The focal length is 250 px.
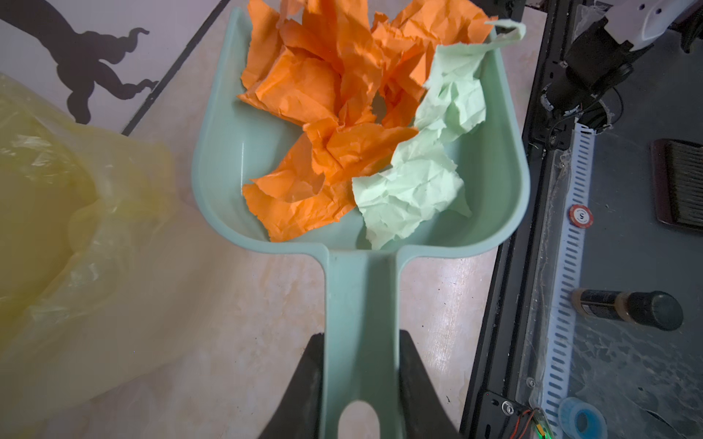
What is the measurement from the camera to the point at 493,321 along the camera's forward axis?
384 mm

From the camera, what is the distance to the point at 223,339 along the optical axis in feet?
1.219

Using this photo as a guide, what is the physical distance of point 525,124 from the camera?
0.485 metres

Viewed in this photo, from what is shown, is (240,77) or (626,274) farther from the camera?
(626,274)

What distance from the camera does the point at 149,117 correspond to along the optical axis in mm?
482

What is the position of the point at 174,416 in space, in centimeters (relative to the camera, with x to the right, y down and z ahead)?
(-25.4, 27.2, 34.4)

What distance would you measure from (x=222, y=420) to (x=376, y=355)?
15.88 inches

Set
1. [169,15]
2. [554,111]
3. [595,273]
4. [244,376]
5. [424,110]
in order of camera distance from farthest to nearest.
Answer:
[169,15] → [554,111] → [595,273] → [244,376] → [424,110]

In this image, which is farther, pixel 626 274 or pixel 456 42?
pixel 626 274

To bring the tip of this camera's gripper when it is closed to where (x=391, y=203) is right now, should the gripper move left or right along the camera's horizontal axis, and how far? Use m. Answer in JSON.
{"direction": "right", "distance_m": 0.019}

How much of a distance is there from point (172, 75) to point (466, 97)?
64.6 cm

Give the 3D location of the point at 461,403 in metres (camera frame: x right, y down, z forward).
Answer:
(0.152, 0.262, 0.354)

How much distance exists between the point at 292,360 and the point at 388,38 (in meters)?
0.395

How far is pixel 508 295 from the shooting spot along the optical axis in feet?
1.295

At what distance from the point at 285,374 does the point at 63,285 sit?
29.8cm

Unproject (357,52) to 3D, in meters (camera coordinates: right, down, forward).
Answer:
(0.001, -0.066, 0.111)

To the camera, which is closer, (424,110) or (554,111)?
(424,110)

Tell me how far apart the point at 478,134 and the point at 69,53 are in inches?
24.73

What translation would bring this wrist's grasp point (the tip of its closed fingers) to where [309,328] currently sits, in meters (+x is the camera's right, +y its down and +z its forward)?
(-0.070, 0.121, 0.284)

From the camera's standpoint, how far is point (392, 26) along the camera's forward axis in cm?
11.8

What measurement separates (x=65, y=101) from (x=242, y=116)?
52.6cm

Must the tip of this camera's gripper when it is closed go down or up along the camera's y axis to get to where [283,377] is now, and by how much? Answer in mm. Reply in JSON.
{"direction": "down", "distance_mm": 180}

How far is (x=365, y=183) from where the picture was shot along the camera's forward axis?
119 millimetres

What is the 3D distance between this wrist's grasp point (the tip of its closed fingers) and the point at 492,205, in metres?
0.084

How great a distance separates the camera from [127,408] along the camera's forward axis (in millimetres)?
346

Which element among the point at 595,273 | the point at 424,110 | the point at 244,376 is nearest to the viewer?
the point at 424,110

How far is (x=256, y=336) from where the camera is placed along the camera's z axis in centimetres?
37.4
